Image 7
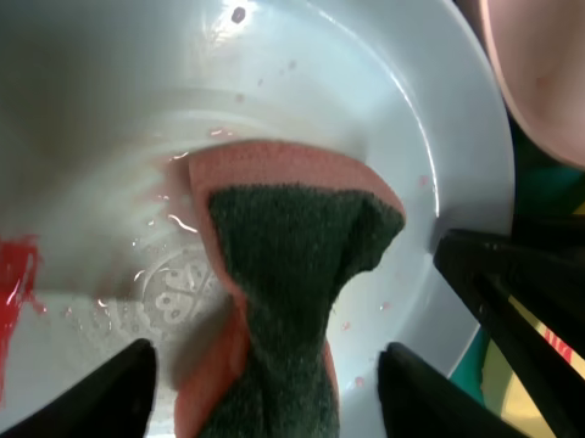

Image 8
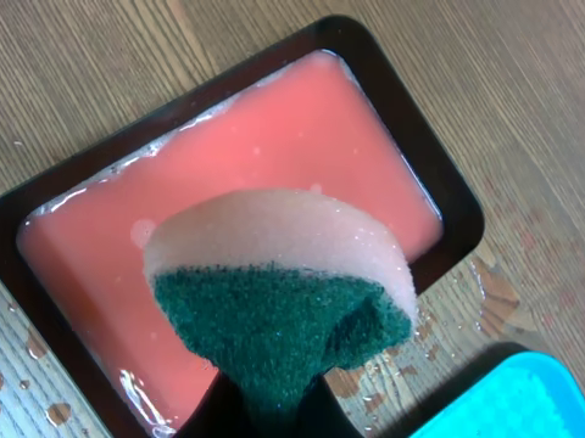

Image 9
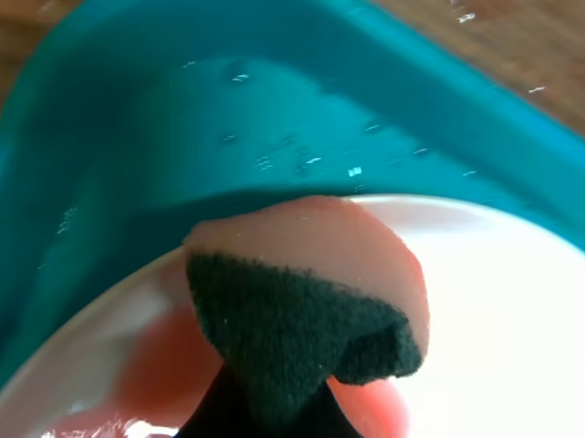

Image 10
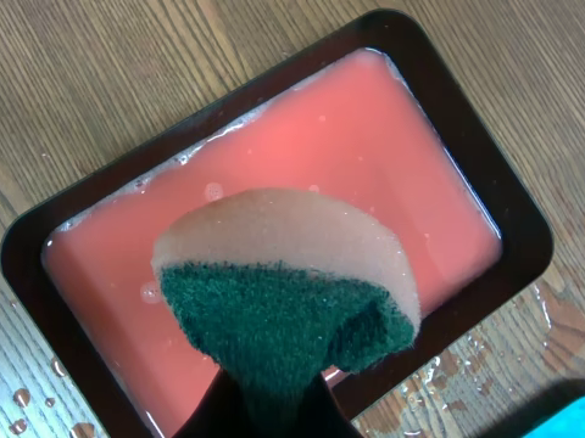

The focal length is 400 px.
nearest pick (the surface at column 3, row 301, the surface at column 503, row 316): The surface at column 3, row 301.
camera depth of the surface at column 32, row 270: 20.6cm.
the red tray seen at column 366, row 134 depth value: 26.6cm.
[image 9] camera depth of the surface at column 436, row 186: 11.0cm.
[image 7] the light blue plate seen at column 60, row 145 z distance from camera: 8.5cm.
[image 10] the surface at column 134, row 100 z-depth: 24.8cm.
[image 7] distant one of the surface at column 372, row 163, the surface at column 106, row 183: The surface at column 372, row 163.
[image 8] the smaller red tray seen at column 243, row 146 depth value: 27.7cm.
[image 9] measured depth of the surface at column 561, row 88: 11.9cm.
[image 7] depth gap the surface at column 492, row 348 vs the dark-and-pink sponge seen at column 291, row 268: 9.6cm.
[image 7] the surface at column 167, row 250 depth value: 10.5cm.
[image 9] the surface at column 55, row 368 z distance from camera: 9.2cm.
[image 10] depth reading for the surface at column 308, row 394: 6.6cm.
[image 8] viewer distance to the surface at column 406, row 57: 33.5cm.
